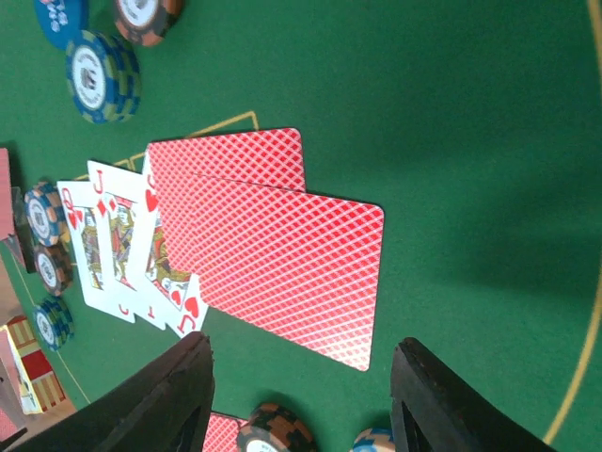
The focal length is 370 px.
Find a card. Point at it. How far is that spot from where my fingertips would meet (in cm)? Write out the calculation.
Where the fingertips would meet: pixel (305, 356), depth ≈ 9.5 cm
Card: pixel (78, 197), depth ≈ 22.8 cm
Forward = object depth − fingertip depth = 22.8 − 9.5 = 13.3 cm
Right of the fingertips ≈ -14.0 cm
Down from the fingertips ≈ -5.1 cm
Straight-line distance = √(forward² + right² + down²) = √(13.3² + (-14.0)² + (-5.1)²) = 20.0 cm
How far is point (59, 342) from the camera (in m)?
0.283
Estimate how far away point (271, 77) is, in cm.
12.6
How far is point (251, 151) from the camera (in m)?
0.139
